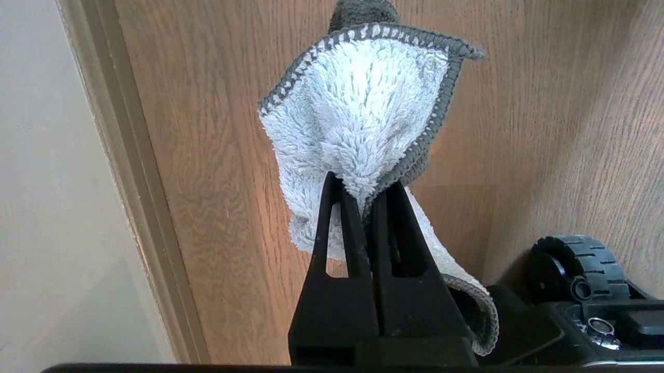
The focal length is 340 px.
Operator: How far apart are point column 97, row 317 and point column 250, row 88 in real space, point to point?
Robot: Approx. 33.3 cm.
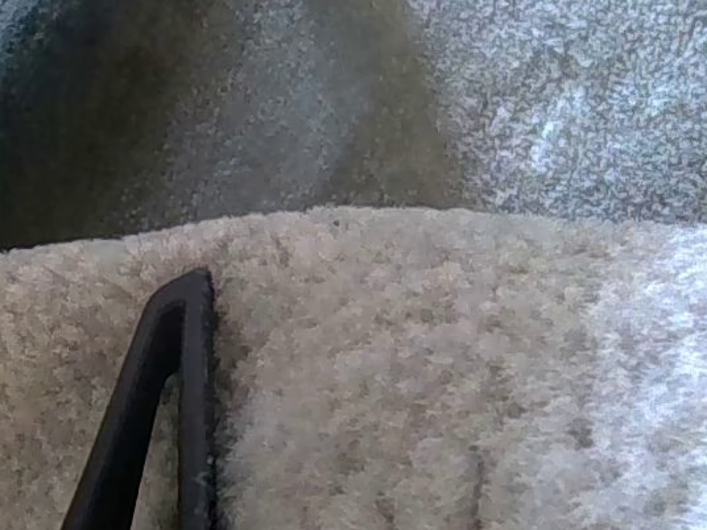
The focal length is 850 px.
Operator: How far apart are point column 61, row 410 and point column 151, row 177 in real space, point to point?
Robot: Approx. 33.4 cm.
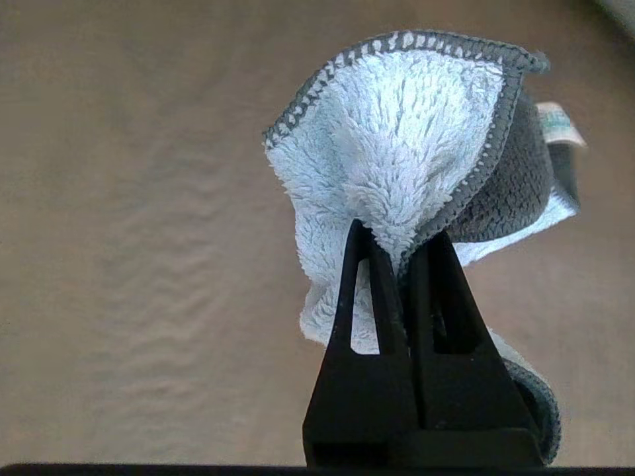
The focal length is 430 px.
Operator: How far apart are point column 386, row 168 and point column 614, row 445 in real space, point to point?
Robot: Approx. 24.2 cm.
